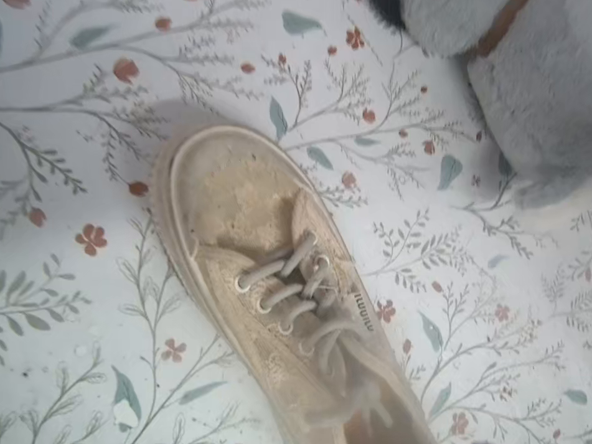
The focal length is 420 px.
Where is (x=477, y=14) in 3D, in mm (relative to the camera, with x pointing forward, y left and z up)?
(273, -122, 130)

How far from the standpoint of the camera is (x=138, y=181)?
26.6cm

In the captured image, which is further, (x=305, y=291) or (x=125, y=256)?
(x=125, y=256)

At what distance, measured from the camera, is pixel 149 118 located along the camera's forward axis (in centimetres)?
27.3

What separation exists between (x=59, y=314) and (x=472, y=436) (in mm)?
279

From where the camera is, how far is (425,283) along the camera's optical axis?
29.9 centimetres

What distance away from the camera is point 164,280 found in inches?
10.24

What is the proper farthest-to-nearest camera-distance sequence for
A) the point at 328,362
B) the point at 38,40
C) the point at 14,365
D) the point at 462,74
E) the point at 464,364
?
the point at 462,74, the point at 464,364, the point at 38,40, the point at 14,365, the point at 328,362

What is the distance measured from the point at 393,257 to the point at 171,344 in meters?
0.15

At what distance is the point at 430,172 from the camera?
1.033 feet

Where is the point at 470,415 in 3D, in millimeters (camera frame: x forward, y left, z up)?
(291, -127, -132)

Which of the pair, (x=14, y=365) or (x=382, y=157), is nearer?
(x=14, y=365)

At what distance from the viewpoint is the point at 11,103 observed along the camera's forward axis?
0.26m

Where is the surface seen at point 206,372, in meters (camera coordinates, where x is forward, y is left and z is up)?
(0.257, 0.053, -0.085)

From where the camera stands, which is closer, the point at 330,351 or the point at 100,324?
the point at 330,351

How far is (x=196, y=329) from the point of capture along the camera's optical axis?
26.0cm

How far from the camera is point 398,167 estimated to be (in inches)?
12.15

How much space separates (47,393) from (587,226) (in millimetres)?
408

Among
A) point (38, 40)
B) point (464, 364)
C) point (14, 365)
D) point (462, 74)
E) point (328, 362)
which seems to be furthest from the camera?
point (462, 74)

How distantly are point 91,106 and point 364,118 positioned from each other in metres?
0.18

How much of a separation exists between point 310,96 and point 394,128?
68 millimetres

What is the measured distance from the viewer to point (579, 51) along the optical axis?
248 mm

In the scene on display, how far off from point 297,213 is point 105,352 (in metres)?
0.13
